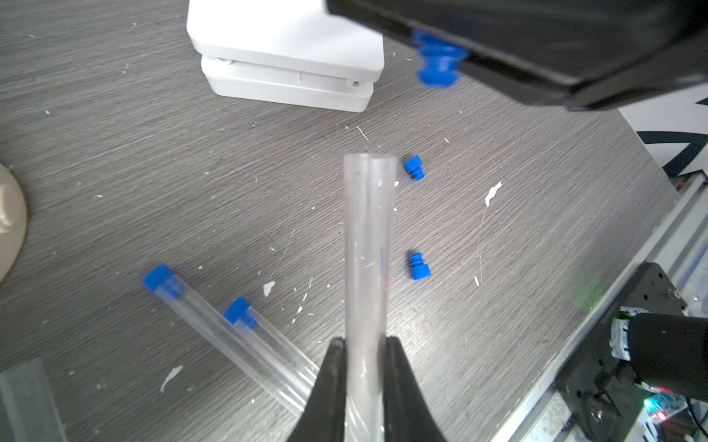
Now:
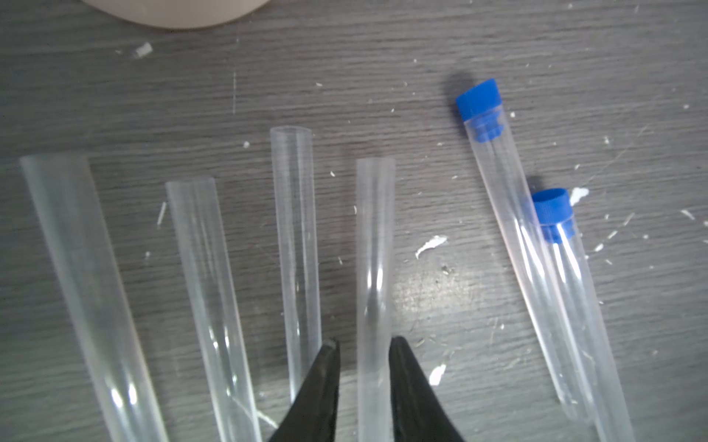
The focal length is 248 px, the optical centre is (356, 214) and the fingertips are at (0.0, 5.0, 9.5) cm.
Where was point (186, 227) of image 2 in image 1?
out of view
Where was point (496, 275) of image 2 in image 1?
[230, 369]
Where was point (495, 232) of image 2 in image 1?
[212, 345]
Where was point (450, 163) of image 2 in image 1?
[165, 317]
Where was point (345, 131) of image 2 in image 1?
[74, 340]
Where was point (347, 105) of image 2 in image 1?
[72, 322]
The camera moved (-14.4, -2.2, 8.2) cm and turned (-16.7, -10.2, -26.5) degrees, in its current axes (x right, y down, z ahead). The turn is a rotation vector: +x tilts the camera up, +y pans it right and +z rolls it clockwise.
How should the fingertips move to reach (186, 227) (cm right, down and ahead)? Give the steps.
In image 1: out of view, so can't triangulate
Depth ~ 10.0 cm
Right of the camera = (x - centre x) * depth / focal length = (186 - 356) * 10.0 / 248 = -6.9 cm
Down from the camera = (y - centre y) * depth / focal length = (227 - 214) * 10.0 / 248 = 0.5 cm
From the fingertips = (right, down, depth) - fingertips = (-6.9, 0.5, 10.0) - (0.0, 5.0, 9.5) = (-6.9, -4.5, 0.5) cm
Between the fingers? no
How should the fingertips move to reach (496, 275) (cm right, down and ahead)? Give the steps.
In image 1: (230, 369)
Lens distortion: small
Without the rotation = (230, 369) rotated by (16.7, 10.2, 26.5) degrees = (258, 227)
Parallax in x = 258 - 496 = -238 px
Pixels from centre = 258 - 356 = -98 px
Depth = (focal length * move right - pixels from centre * move ahead) / parallax = (248 * (-14.4) - (-98) * 8.2) / (-238) = (-3571.2 - (-803.6)) / (-238) = -2767.6 / (-238) = 11.6 cm
Right of the camera ~ 6.6 cm
Down from the camera ~ 2.7 cm
From the fingertips = (right, down, depth) - fingertips = (6.6, 2.7, 11.6) - (0.0, 5.0, 9.5) = (6.6, -2.3, 2.1) cm
Between the fingers? no
